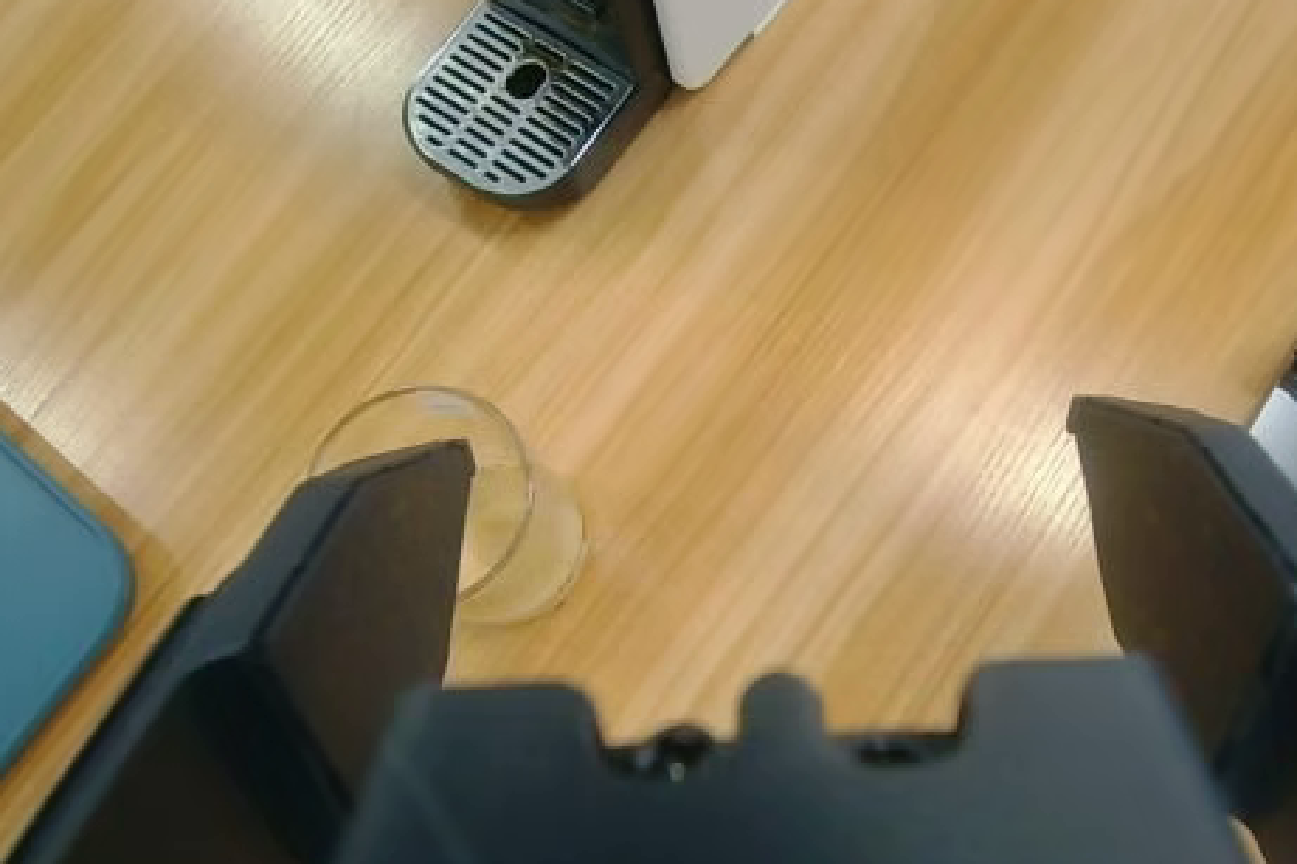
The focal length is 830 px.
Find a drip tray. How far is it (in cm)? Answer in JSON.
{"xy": [507, 108], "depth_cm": 35.2}
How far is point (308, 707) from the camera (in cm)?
8.0
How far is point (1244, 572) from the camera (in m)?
0.09
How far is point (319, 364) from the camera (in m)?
0.36
